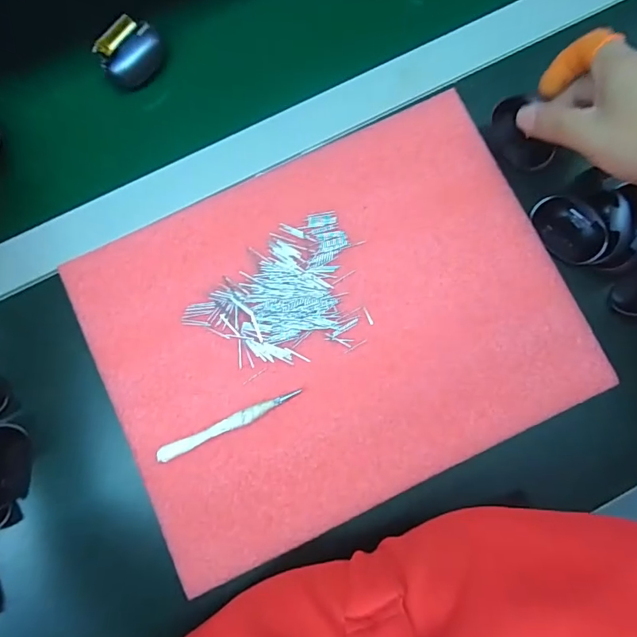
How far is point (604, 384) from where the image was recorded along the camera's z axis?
1.110 feet

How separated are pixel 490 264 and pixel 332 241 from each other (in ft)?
0.403

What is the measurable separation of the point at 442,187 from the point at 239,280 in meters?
0.175

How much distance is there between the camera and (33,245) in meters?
0.366

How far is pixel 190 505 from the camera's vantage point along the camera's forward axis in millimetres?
323

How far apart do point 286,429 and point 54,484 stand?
195 mm

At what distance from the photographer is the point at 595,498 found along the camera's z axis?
334mm

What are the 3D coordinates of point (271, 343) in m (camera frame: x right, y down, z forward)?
(-0.035, 0.019, 0.341)

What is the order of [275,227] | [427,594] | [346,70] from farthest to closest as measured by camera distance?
[346,70] > [275,227] > [427,594]

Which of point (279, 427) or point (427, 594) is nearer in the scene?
point (427, 594)

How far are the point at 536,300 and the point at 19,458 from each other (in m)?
0.405

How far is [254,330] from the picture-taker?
343 millimetres

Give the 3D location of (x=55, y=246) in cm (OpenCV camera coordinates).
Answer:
(-21.3, -5.8, 36.8)

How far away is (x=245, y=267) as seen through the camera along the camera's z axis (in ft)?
1.150

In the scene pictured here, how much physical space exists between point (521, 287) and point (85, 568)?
0.412 metres

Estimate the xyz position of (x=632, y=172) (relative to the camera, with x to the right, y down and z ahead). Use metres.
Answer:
(0.193, -0.090, 0.280)

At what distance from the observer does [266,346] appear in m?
0.341

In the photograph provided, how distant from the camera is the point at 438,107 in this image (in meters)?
0.373

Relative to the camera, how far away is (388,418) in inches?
13.13

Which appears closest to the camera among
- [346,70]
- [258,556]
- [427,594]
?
[427,594]

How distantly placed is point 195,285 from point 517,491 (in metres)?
0.282

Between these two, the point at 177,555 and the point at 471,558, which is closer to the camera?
the point at 471,558

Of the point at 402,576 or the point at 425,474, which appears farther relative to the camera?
the point at 425,474
